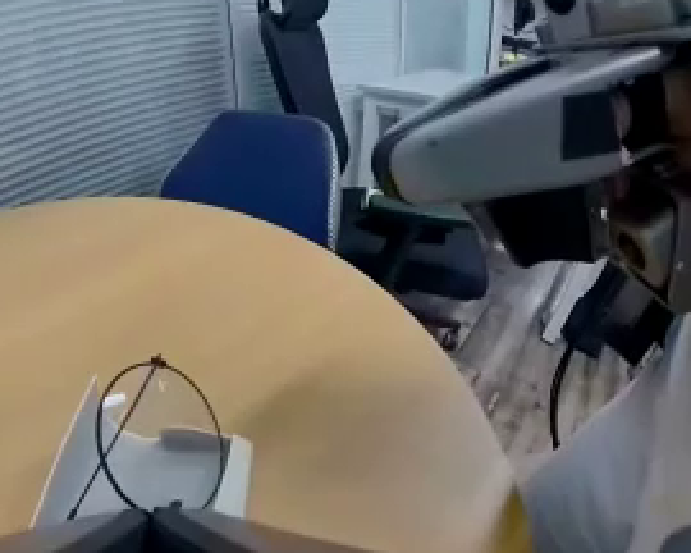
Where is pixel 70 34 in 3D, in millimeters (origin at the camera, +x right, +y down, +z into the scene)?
(-492, -534, 595)

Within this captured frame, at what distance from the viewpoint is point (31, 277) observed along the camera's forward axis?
0.349 m

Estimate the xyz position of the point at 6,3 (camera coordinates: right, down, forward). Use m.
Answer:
(-0.542, -0.558, 0.457)

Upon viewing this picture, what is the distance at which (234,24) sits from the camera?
3.190ft

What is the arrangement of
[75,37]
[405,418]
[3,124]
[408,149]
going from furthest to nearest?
1. [75,37]
2. [3,124]
3. [405,418]
4. [408,149]

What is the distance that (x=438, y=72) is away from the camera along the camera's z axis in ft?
7.356

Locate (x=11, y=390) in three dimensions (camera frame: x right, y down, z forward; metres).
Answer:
(-0.260, 0.092, 0.219)

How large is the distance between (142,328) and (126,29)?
779 millimetres

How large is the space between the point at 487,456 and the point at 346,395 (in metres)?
0.108

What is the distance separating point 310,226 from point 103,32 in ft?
2.022

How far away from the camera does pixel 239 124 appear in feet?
2.670

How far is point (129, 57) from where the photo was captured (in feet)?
2.416

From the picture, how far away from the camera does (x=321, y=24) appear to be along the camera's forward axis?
51.91 inches

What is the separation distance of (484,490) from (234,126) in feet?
2.630

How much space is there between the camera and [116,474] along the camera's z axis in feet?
0.629

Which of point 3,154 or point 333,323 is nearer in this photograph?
point 333,323

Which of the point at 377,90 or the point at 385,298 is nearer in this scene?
the point at 385,298

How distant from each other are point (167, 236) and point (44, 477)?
1.138 feet

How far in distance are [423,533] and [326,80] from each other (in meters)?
1.185

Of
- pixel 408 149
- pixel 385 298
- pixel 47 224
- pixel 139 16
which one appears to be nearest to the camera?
pixel 408 149

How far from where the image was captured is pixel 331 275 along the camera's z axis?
432 millimetres

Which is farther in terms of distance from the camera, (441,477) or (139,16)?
(139,16)

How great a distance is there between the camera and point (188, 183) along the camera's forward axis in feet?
2.729
